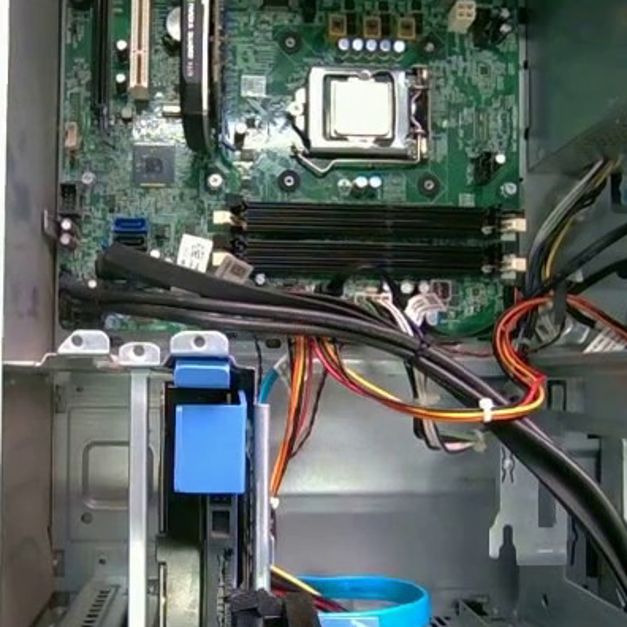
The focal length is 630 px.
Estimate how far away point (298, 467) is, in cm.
34.2
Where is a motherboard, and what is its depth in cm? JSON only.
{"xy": [311, 136], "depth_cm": 32.6}
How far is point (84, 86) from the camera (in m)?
0.325
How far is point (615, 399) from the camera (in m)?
0.254
